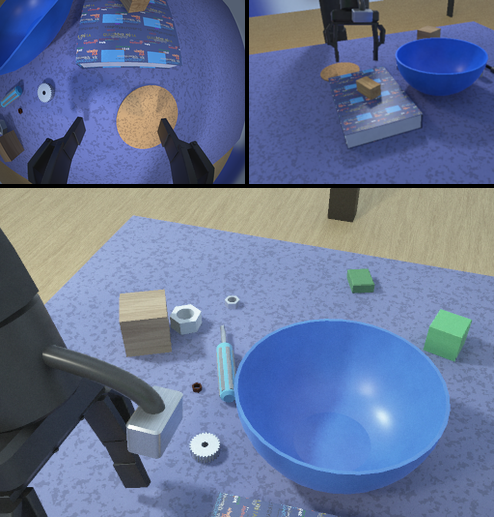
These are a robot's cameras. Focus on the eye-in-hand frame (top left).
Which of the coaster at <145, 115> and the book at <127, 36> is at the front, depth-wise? the book
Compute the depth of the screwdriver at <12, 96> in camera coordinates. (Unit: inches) roughly 3.7 inches
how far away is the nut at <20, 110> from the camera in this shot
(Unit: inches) roughly 4.2 inches
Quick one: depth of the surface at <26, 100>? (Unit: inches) roughly 4.5 inches
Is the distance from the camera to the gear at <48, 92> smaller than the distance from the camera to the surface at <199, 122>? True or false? true
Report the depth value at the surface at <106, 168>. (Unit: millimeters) roughly 140 millimeters
